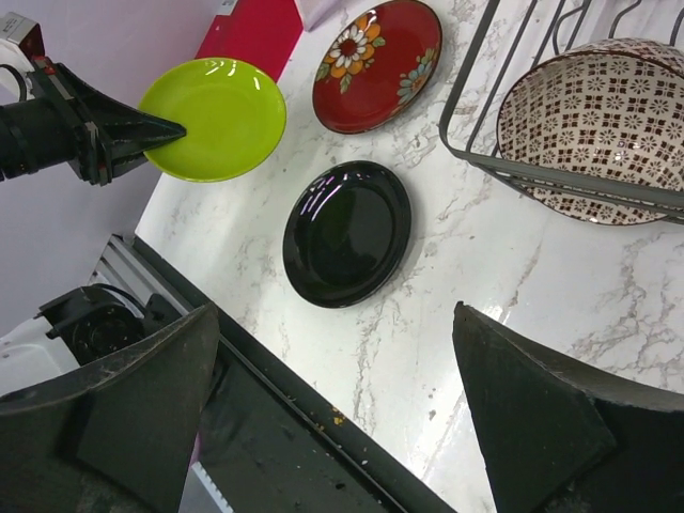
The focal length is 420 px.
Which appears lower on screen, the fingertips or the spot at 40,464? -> The spot at 40,464
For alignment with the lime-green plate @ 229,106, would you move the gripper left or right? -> Left
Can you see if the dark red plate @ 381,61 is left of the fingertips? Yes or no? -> No
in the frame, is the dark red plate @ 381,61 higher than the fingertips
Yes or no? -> Yes
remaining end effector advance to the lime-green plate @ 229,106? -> Roughly 32.9 cm
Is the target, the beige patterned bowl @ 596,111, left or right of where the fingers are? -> Right
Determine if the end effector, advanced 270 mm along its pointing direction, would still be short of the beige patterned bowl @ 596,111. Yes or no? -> No
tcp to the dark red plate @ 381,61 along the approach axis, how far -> Roughly 37.8 cm
